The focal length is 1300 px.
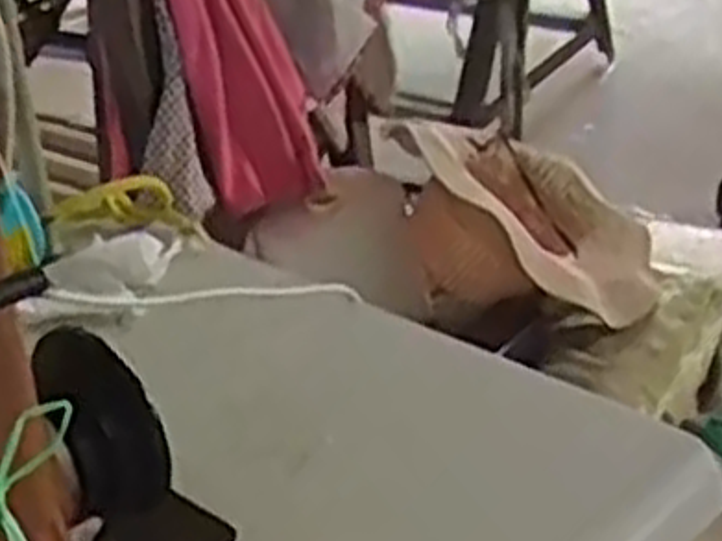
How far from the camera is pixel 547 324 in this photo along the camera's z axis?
4.472 ft

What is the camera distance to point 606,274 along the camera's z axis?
138.2 cm

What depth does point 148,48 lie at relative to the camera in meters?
1.243

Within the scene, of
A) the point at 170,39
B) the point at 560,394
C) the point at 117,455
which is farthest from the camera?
the point at 170,39

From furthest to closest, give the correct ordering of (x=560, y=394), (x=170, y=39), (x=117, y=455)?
(x=170, y=39)
(x=560, y=394)
(x=117, y=455)

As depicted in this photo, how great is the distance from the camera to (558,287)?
125.8 cm

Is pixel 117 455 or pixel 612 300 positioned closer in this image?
pixel 117 455

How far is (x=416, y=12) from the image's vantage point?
9.124ft

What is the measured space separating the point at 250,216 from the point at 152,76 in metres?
0.167

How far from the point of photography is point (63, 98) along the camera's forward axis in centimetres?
158.4

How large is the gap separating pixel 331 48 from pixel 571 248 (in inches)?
12.97

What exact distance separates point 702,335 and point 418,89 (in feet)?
5.311

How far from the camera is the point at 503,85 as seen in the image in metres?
2.623

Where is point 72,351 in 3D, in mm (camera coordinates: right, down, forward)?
(-129, 36, 581)

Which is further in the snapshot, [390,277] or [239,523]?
[390,277]

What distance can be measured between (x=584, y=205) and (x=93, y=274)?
2.395 feet

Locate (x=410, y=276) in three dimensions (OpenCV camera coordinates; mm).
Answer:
(52, 6, 1354)

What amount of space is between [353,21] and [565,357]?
0.417m

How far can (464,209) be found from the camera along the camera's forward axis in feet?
4.208

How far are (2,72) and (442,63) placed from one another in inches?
89.81

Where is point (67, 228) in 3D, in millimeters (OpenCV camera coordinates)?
(-208, -30, 923)

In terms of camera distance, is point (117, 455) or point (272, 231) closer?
point (117, 455)

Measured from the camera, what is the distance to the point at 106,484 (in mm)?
581
